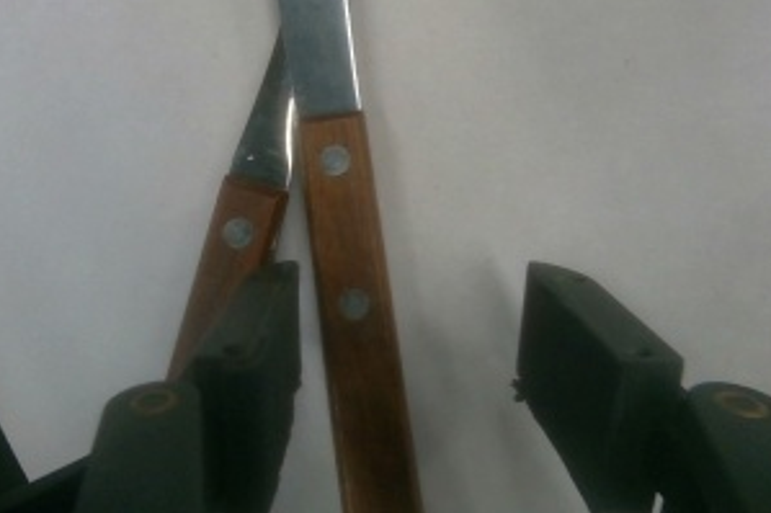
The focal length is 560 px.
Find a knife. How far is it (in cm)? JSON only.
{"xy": [375, 449], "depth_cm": 11.5}
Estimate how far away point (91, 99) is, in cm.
12.1
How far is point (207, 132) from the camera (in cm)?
12.1
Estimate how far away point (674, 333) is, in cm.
11.9
